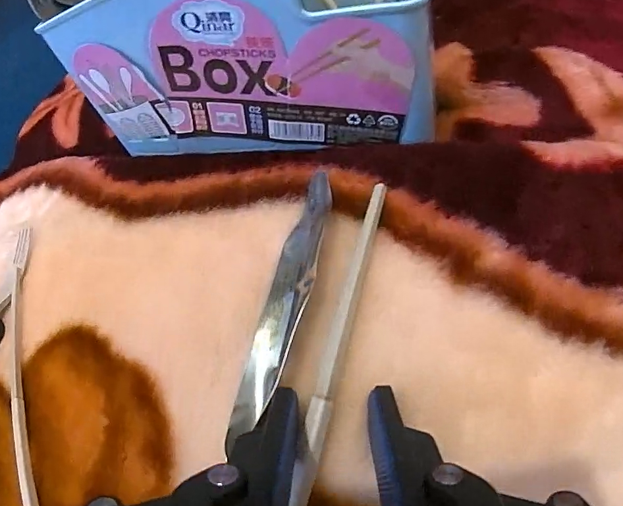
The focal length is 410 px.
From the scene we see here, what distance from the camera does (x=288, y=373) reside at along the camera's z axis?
13.0 cm

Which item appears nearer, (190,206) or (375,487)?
(375,487)

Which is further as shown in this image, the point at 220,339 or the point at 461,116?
the point at 461,116

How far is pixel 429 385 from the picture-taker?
116 mm

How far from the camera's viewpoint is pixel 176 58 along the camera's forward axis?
15.7 centimetres

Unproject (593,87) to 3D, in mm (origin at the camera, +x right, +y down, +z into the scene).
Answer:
(154, -98, 172)

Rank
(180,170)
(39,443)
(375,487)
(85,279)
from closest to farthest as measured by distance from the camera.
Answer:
(375,487)
(39,443)
(85,279)
(180,170)

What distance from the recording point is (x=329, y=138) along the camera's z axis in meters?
0.184

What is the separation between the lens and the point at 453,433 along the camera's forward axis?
0.106 m

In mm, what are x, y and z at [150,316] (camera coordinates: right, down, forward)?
(-67, 25, 158)

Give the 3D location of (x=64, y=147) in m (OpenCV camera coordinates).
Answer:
(-0.214, -0.097, 0.295)

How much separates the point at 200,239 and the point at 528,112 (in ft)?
0.583

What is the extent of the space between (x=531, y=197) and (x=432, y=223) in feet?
0.140

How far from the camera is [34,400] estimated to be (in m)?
0.152

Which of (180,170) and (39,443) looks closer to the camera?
(39,443)

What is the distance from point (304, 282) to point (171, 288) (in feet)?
0.197

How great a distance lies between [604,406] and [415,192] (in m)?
0.106

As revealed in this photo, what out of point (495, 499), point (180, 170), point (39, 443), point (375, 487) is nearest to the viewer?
point (495, 499)

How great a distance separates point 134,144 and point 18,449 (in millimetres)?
183

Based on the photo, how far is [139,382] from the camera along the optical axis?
0.143 meters

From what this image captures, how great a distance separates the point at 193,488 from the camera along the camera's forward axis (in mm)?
67

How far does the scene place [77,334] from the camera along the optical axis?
0.165 m

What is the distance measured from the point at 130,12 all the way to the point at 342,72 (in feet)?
0.309
